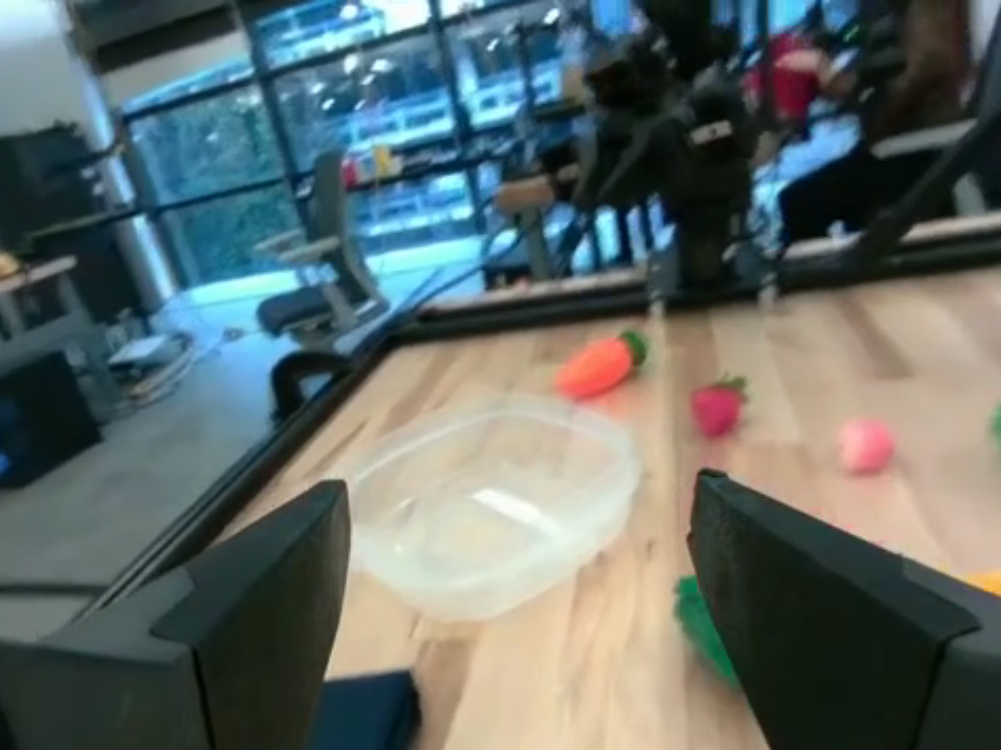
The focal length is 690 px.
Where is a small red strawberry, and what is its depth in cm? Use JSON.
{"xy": [719, 400], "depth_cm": 46.6}
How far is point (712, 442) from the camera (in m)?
0.459
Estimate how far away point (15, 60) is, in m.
4.389
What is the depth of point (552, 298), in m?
0.814
